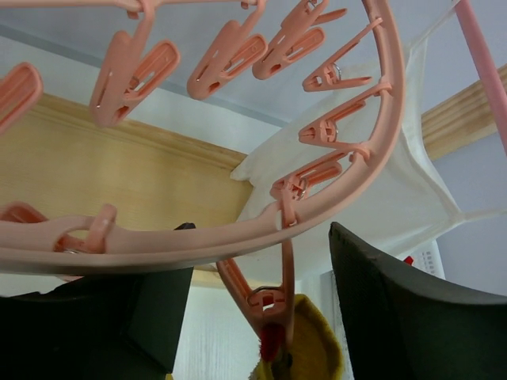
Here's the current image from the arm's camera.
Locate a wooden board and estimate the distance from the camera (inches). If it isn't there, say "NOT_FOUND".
[118, 173], 19.3 in
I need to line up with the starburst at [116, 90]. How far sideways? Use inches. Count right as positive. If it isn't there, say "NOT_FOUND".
NOT_FOUND
